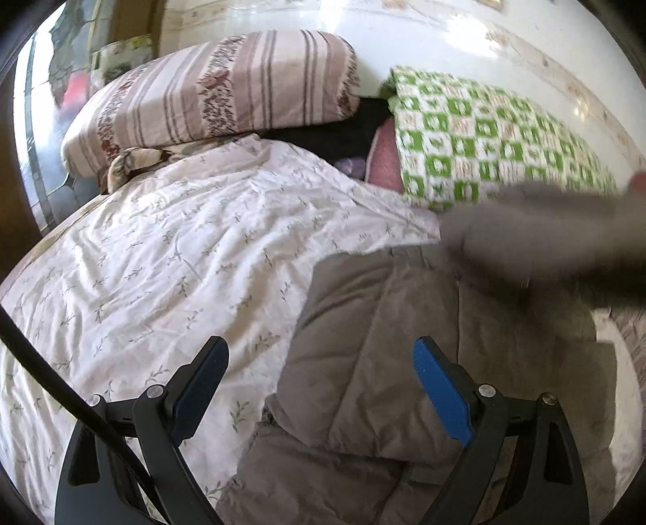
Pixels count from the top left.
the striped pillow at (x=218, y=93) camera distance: 34.6 centimeters.
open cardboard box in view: No.
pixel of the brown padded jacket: (x=387, y=347)
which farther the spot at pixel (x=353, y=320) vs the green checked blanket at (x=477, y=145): The green checked blanket at (x=477, y=145).
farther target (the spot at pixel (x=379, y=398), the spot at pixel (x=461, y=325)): The spot at pixel (x=461, y=325).
